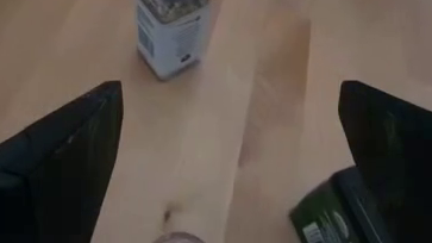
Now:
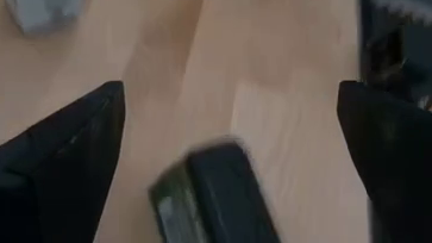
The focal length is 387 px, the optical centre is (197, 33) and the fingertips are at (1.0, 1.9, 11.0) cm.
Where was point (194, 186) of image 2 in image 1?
[343, 205]
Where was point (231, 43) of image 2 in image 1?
[344, 68]
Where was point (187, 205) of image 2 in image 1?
[338, 226]
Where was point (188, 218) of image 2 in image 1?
[340, 238]
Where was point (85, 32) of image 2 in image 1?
[207, 73]
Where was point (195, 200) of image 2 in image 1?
[347, 220]
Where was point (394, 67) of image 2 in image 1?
out of view
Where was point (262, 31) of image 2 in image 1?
[374, 52]
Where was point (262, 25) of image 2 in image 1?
[373, 46]
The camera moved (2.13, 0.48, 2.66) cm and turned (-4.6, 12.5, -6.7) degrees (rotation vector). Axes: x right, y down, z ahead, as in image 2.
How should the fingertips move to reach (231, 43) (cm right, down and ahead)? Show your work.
Same point in image 1: (344, 68)
Lens distortion: small, but the parallax is too slight for a reliable depth
Depth by eye ≈ 33.1 cm
Right of the camera = (x - centre x) · depth / focal length = (231 - 197) · 33.1 / 387 = 2.9 cm
Down from the camera = (y - centre y) · depth / focal length = (43 - 33) · 33.1 / 387 = 0.9 cm
Offset = (right, down, depth) - fingertips = (2.9, 0.9, 33.1) - (1.0, 1.9, 11.0) = (1.9, -1.0, 22.1) cm
Between the fingers? no
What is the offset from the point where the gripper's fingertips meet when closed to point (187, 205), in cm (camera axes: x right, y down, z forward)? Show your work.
Same point in image 1: (338, 226)
Lens distortion: small
Without the rotation = (338, 226) rotated by (4.6, -12.5, 6.7) degrees = (226, 190)
Disparity in x = 226 - 187 = 39 px
Pixels from centre = 226 - 197 = 29 px
Depth = (focal length · move right - pixels from centre · move ahead) / disparity = (387 · 2.13 - 29 · 2.66) / 39 = (824.31 - 77.14) / 39 = 747.17 / 39 = 19.2 cm
Right of the camera = (x - centre x) · depth / focal length = (187 - 197) · 19.2 / 387 = -0.5 cm
Down from the camera = (y - centre y) · depth / focal length = (205 - 33) · 19.2 / 387 = 8.5 cm
Offset = (right, down, depth) - fingertips = (-0.5, 8.5, 19.2) - (1.0, 1.9, 11.0) = (-1.5, 6.6, 8.2) cm
Between the fingers? no
